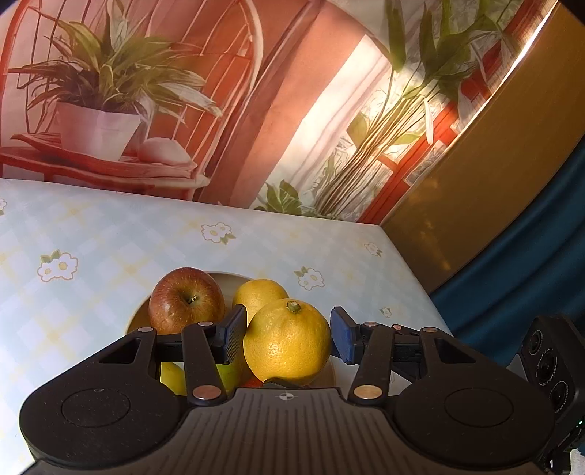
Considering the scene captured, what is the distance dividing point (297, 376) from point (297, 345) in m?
0.018

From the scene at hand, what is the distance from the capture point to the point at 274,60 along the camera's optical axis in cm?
32.0

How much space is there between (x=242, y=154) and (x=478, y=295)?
742mm

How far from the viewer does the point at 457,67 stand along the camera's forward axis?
38.5 cm

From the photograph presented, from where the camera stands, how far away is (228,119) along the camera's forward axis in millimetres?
377

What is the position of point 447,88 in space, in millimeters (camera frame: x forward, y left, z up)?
(429, -334, 331)

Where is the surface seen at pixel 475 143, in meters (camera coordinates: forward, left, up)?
(0.536, -0.476, 0.262)

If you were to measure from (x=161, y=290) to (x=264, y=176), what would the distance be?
0.363 metres

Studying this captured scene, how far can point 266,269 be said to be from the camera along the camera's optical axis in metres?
0.339

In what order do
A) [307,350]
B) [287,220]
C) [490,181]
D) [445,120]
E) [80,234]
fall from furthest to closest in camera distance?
[490,181]
[445,120]
[287,220]
[80,234]
[307,350]

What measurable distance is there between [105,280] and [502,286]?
0.868 metres

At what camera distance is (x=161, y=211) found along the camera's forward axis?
1.031 feet

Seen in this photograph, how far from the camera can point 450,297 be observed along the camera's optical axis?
0.758m

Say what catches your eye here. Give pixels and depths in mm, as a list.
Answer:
- red apple [186,299]: 193 mm
- bench [109,234]: 253 mm
- smaller yellow lemon [259,294]: 236 mm
- large yellow citrus [287,342]: 132 mm

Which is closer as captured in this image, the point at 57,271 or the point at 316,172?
the point at 57,271

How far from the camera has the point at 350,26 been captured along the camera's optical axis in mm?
297

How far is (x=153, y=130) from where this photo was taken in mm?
340

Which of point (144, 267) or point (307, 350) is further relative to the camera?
point (144, 267)
